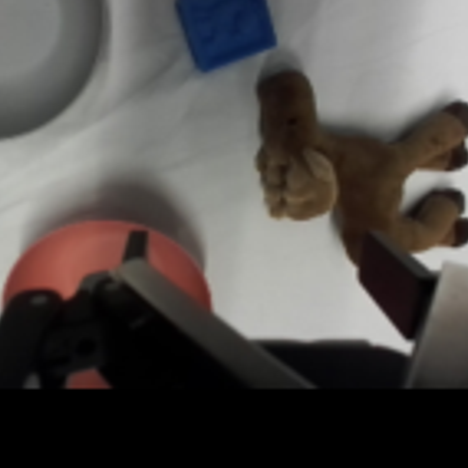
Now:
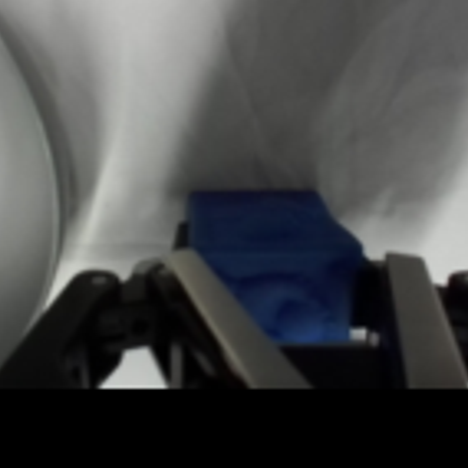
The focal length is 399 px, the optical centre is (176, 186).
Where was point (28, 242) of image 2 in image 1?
[83, 45]
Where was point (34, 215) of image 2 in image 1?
[82, 31]
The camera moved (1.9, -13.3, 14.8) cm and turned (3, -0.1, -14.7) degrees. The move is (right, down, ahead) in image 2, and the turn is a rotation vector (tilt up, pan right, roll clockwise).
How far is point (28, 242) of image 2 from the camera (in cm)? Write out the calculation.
Same point in image 1: (83, 45)
Lens distortion: small
Corrected for the turn = (83, 45) rotated by (-3, 0.1, 14.7) degrees = (121, 50)
Disparity in y = 50 − 242 = -192 px
Pixels from centre = 50 − 186 = -136 px
Depth = (focal length × move down − pixels from centre × move ahead) ÷ disparity = (399 × (-13.3) − (-136) × 14.8) ÷ (-192) = (-5306.7 − (-2012.8)) ÷ (-192) = -3293.9 ÷ (-192) = 17.2 cm
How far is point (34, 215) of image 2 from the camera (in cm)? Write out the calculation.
Same point in image 1: (82, 31)
Lens distortion: small
Corrected for the turn = (82, 31) rotated by (-3, 0.1, 14.7) degrees = (124, 36)
Disparity in y = 36 − 215 = -179 px
Pixels from centre = 36 − 186 = -150 px
Depth = (focal length × move down − pixels from centre × move ahead) ÷ disparity = (399 × (-13.3) − (-150) × 14.8) ÷ (-179) = (-5306.7 − (-2220)) ÷ (-179) = -3086.7 ÷ (-179) = 17.2 cm
